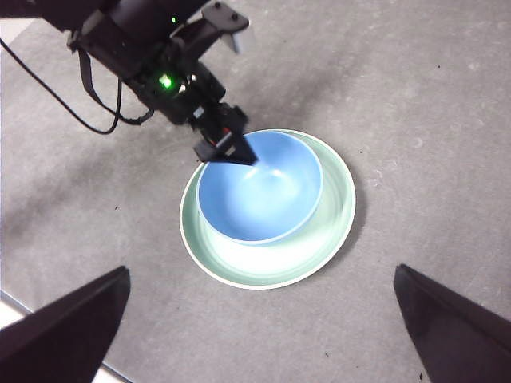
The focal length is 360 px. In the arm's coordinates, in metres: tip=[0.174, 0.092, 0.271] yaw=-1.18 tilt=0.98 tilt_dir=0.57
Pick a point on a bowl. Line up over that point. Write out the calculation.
Bowl: pixel (259, 203)
Spot straight below the gripper: (332, 373)
Gap right in the picture ~ -0.064 m
Gap up in the picture ~ 0.180 m
Picture right, in the arm's axes = (cos(yaw), sin(yaw)) = (cos(-1.18), sin(-1.18)) = (0.381, -0.925)
Picture up, in the arm's axes = (-sin(yaw), cos(yaw)) = (0.925, 0.381)
Move = gap right * picture right + gap up * picture up = -0.064 * (0.381, -0.925) + 0.180 * (0.925, 0.381) = (0.142, 0.128) m
Target = tip + move = (0.174, 0.092) + (0.142, 0.128) = (0.316, 0.220) m
Distance to move = sqrt(0.142**2 + 0.128**2) = 0.191 m
Lined up already (within 0.02 m)? 0.191 >= 0.02, so no
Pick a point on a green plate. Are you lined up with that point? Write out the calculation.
Green plate: pixel (274, 265)
Spot straight below the gripper: (332, 373)
Gap right in the picture ~ -0.050 m
Gap up in the picture ~ 0.105 m
Picture right, in the arm's axes = (cos(yaw), sin(yaw)) = (cos(-1.18), sin(-1.18)) = (0.381, -0.925)
Picture up, in the arm's axes = (-sin(yaw), cos(yaw)) = (0.925, 0.381)
Move = gap right * picture right + gap up * picture up = -0.050 * (0.381, -0.925) + 0.105 * (0.925, 0.381) = (0.078, 0.086) m
Target = tip + move = (0.174, 0.092) + (0.078, 0.086) = (0.252, 0.178) m
Distance to move = sqrt(0.078**2 + 0.086**2) = 0.116 m
Lined up (within 0.02 m)? 0.116 >= 0.02, so no
